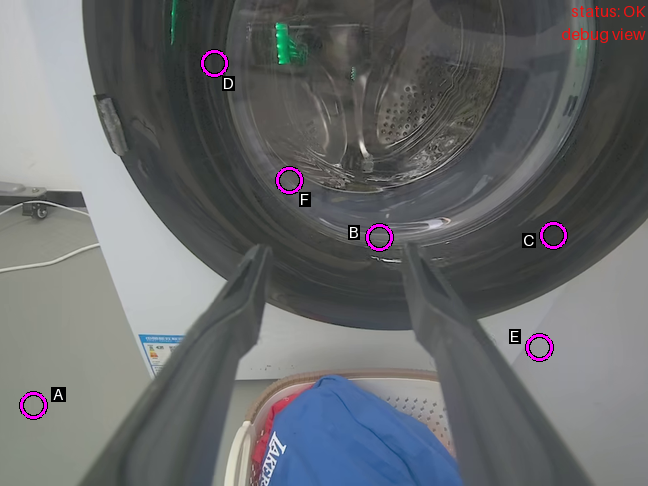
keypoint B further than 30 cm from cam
yes
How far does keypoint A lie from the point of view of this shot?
54.0 cm
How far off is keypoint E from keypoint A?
93.7 cm
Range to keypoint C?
34.4 cm
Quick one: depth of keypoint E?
68.1 cm
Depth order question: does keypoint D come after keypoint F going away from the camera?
no
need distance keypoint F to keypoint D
13.6 cm
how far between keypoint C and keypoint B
18.9 cm
